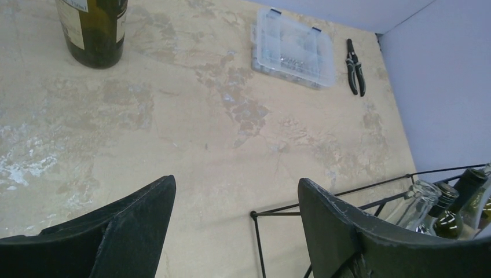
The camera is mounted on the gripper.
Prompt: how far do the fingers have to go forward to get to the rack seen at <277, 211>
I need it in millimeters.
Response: 134 mm

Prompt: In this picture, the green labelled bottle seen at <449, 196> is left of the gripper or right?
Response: Right

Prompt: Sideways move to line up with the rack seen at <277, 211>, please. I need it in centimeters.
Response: Right: 6.1 cm

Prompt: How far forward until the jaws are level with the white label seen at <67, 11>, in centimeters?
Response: 20.8 cm

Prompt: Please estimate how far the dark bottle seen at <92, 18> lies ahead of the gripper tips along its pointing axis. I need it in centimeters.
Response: 20.9 cm

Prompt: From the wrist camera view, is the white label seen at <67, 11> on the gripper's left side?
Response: Yes

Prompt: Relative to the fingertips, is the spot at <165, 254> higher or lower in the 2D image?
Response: Lower

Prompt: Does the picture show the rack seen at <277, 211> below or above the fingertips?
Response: Below

